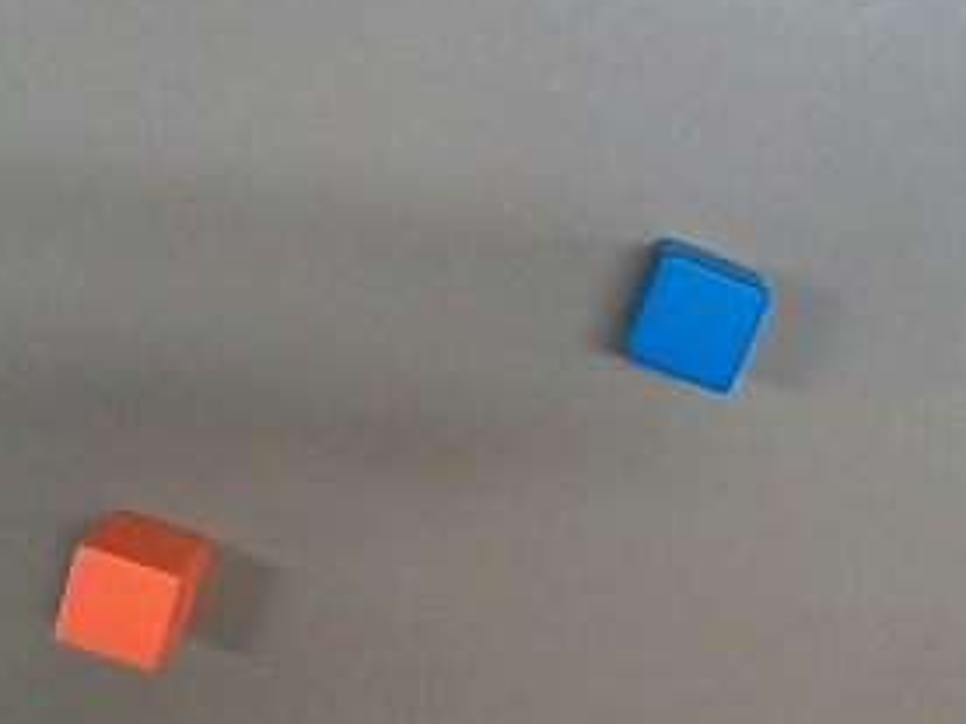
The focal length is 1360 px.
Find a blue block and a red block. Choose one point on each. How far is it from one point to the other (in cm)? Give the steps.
Blue block: at (701, 313), depth ≈ 58.5 cm
Red block: at (134, 578), depth ≈ 61.8 cm
Gap in the image plane ≈ 28.4 cm
Depth gap = 61.8 − 58.5 = 3.3 cm
Straight-line distance = √(gap in the image plane² + depth gap²) = √(28.4² + 3.3²) = 28.6 cm
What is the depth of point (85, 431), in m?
0.655
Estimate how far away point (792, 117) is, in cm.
61.5
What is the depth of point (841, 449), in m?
0.646
